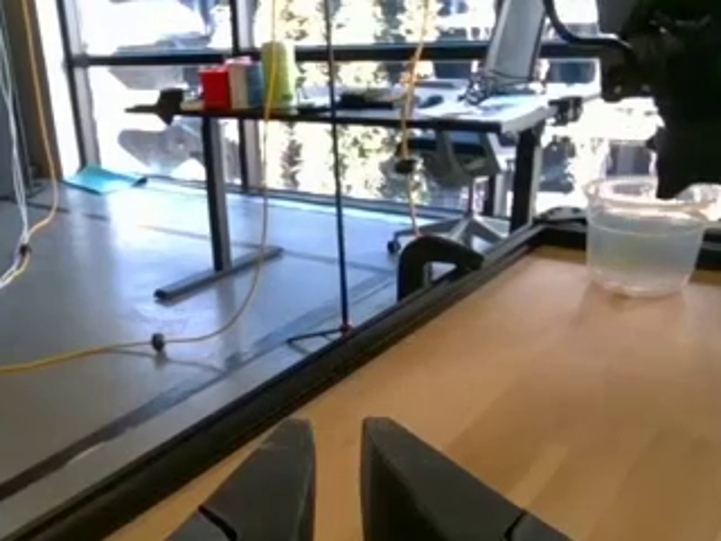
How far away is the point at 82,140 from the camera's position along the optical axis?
4642 millimetres

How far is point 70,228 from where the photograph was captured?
3806 mm

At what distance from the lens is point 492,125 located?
212.5 centimetres

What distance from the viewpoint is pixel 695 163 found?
55.1 cm

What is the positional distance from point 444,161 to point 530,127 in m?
0.378

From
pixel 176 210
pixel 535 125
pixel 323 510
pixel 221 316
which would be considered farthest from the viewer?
pixel 176 210

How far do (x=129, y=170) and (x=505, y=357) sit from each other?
14.290ft

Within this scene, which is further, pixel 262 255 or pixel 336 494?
pixel 262 255

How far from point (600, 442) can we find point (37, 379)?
7.064 feet

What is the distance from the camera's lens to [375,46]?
3.444m

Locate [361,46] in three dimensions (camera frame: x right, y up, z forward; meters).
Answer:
(-0.010, 1.029, 3.478)

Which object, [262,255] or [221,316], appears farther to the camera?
[262,255]

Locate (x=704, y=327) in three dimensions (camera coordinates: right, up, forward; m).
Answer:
(0.264, -0.046, 0.611)

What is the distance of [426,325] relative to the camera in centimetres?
62.1

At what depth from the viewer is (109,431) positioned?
1938 mm

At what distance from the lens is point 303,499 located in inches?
2.99

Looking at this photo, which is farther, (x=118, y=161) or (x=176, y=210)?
(x=118, y=161)

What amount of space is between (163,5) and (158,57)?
0.281 metres

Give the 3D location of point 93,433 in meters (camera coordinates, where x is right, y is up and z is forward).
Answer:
(-0.742, -0.453, 1.924)

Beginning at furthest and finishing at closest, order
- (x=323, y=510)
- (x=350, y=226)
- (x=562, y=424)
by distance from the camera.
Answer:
(x=350, y=226) → (x=562, y=424) → (x=323, y=510)

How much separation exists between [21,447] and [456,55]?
94.07 inches

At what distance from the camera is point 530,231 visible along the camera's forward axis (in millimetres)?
817

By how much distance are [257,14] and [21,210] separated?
176.2 cm
